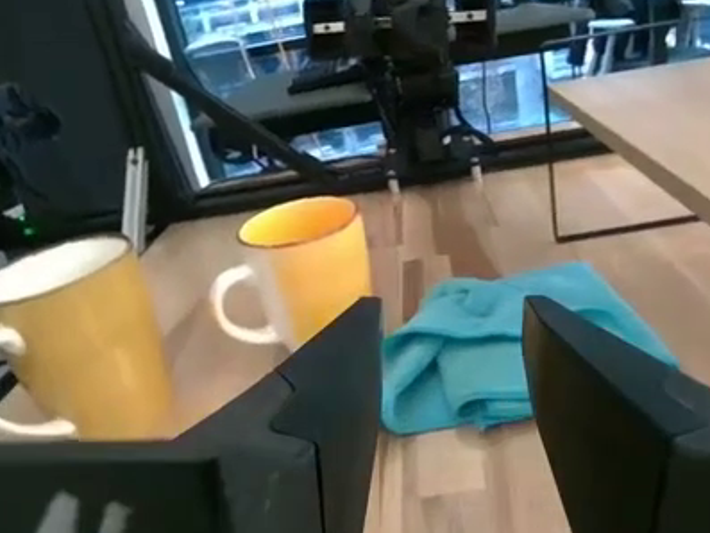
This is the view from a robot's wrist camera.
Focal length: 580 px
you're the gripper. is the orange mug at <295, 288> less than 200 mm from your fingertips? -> No.
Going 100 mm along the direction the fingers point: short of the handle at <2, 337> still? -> Yes.
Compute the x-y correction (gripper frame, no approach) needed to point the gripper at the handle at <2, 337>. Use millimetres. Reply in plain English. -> 235 mm left and 117 mm down in the gripper's frame.
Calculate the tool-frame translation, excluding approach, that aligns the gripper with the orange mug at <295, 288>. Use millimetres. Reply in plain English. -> The sideways and vertical offset from the gripper's axis to the orange mug at <295, 288> is 82 mm left and 119 mm down.
